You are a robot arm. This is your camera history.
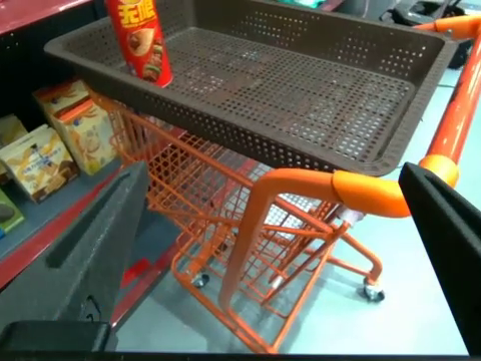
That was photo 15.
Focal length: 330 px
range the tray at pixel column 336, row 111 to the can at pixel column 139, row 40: 11.8 inches.
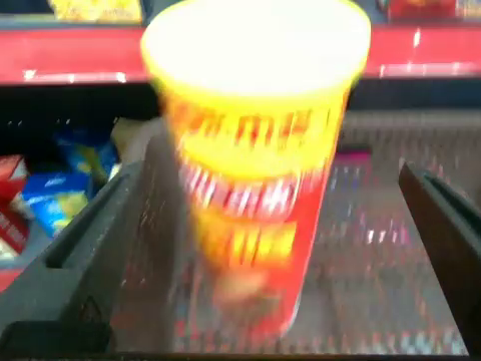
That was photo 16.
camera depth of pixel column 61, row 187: 21.3 inches.
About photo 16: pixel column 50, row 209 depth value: 21.9 inches.
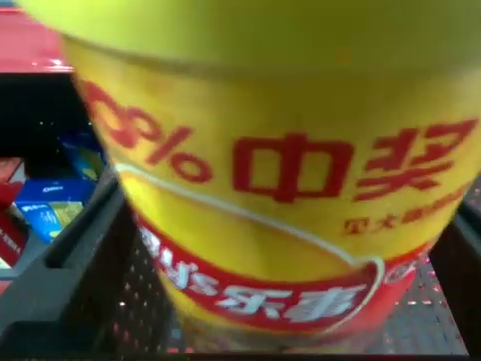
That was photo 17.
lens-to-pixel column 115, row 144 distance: 2.2 inches.
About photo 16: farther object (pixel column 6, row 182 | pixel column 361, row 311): Pixel column 6, row 182.
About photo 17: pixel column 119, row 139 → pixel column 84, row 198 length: 19.1 inches.
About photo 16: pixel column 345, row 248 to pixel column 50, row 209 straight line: 19.5 inches.
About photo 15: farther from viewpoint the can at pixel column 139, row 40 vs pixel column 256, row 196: The can at pixel column 139, row 40.
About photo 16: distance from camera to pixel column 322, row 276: 10.5 inches.
